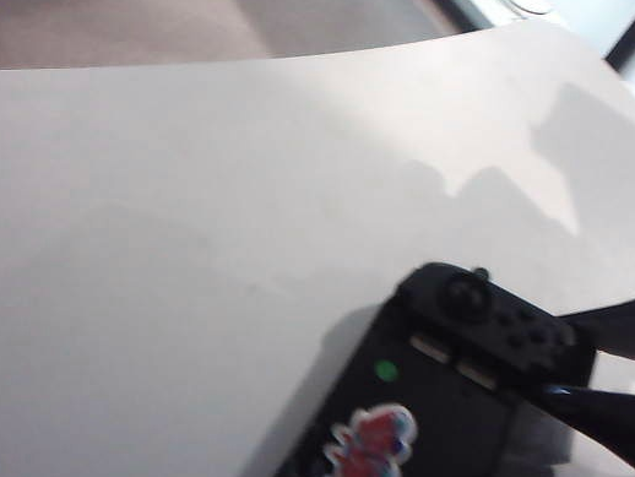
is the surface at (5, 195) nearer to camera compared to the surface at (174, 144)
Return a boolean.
True
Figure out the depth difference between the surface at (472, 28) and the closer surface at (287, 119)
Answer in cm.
148.8
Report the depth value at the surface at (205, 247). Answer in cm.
30.2
